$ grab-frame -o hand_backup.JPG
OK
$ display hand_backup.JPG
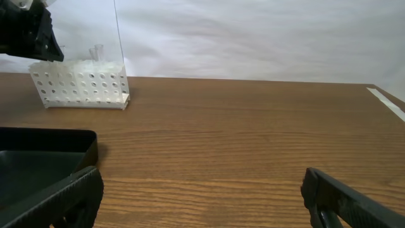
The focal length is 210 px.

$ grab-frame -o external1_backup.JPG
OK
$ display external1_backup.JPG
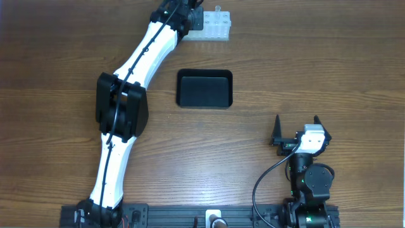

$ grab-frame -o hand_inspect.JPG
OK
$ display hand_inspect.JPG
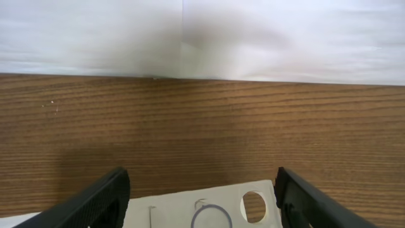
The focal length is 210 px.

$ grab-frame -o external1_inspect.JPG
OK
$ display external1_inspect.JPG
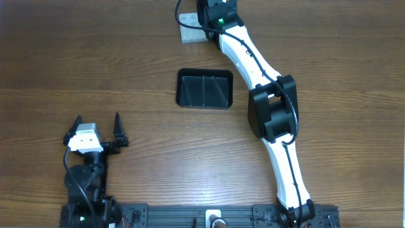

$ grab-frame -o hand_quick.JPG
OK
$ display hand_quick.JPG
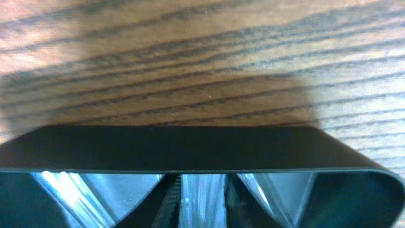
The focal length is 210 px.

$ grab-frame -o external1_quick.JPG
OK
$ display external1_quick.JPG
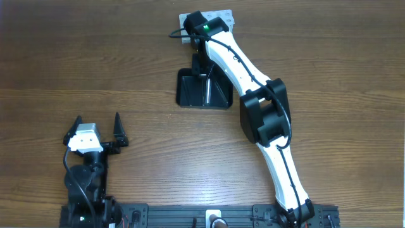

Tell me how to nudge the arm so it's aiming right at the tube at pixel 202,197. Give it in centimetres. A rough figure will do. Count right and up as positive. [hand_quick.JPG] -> (0, -4)
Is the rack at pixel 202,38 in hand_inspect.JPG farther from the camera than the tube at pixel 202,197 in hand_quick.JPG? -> yep
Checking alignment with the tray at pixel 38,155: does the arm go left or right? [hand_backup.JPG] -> left
